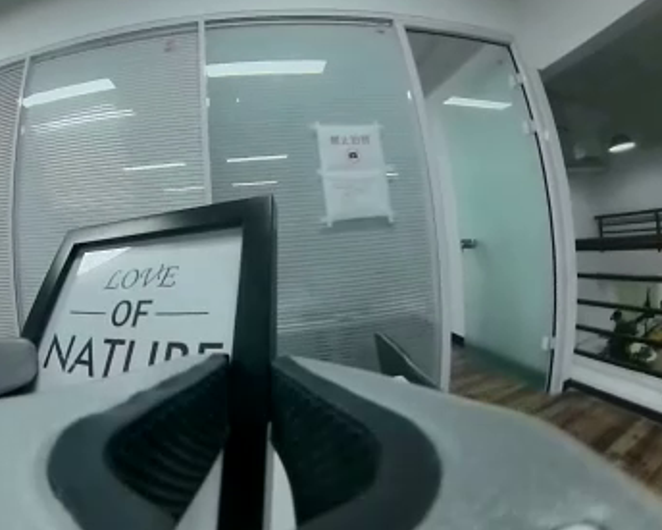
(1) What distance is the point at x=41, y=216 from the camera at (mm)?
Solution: Roughly 990mm.
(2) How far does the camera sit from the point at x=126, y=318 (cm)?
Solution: I'd estimate 11.7cm.
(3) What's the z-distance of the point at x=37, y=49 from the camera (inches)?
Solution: 32.6in or so.
